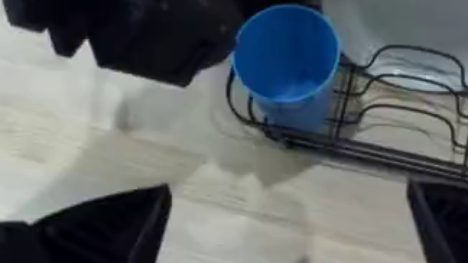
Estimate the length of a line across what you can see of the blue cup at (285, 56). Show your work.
Real size ≈ 8.9 cm
Edges: (274, 123), (295, 5)
Size in pixels = sqrt((295 - 274)^2 + (123 - 5)^2) = 120 px
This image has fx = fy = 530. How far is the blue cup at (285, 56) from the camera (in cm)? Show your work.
Depth = focal length * real size / size in pixels = 530 * 8.9 / 120 = 39.3 cm
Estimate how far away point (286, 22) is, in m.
0.393
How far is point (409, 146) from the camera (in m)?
0.466
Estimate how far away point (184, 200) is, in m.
0.468
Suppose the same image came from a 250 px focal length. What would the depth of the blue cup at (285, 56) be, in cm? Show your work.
Depth = focal length * real size / size in pixels = 250 * 8.9 / 120 = 18.5 cm
